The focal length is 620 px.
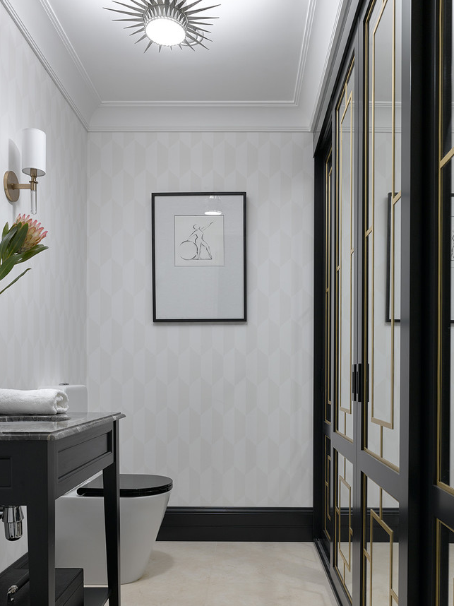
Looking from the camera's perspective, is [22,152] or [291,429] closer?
[22,152]

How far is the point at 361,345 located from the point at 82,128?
2229mm

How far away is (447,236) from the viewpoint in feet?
4.20

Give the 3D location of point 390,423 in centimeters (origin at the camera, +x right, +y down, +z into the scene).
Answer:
(43, 32, 165)

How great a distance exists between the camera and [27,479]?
141cm

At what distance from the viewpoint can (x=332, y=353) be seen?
297 cm

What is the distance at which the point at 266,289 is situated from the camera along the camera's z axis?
3574mm

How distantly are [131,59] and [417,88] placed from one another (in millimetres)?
1985

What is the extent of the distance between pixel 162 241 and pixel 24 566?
202 centimetres

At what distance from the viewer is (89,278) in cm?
359

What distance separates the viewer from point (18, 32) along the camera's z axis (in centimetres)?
243

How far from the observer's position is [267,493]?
3.53 meters

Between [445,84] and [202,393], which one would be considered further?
[202,393]

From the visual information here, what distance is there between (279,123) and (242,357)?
136 cm

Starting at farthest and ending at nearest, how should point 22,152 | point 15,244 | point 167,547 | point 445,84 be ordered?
point 167,547 → point 22,152 → point 15,244 → point 445,84

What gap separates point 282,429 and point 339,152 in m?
1.62

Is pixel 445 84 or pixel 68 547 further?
pixel 68 547

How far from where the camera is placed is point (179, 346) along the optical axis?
140 inches

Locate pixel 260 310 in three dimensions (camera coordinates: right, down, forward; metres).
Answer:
(0.19, 0.04, 3.57)

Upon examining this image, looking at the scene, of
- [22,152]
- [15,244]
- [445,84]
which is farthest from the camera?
[22,152]

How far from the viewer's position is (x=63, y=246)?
10.3 feet

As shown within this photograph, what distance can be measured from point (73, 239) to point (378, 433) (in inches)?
82.0

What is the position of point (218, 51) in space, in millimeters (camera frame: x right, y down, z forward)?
(-41, -1192, 2987)
